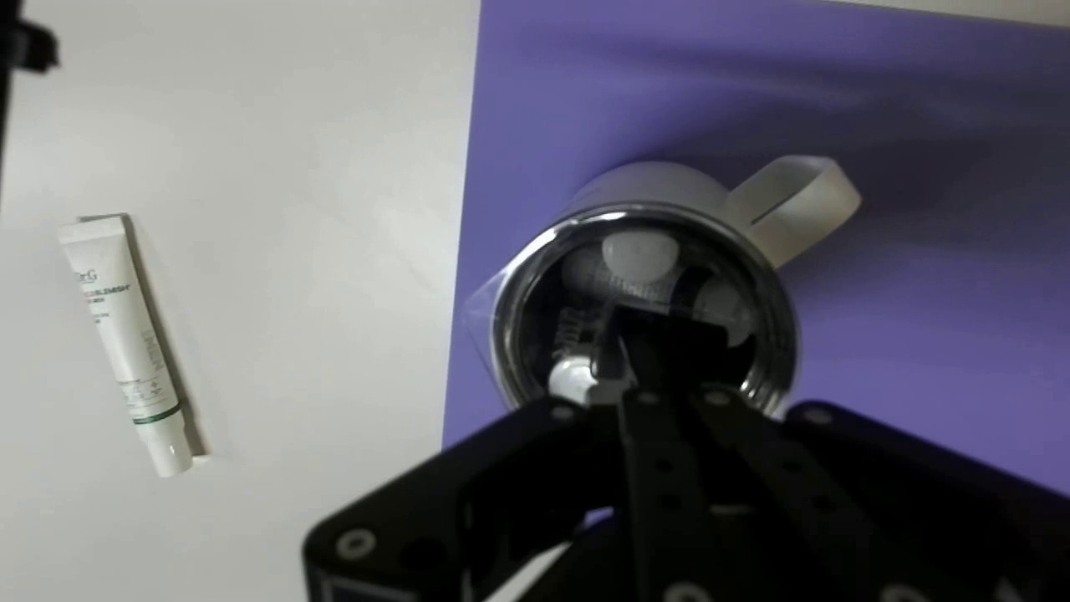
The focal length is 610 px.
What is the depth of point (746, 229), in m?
0.165
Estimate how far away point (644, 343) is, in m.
0.158
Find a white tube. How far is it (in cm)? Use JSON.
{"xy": [126, 343], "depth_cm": 31.8}
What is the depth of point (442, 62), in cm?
25.4
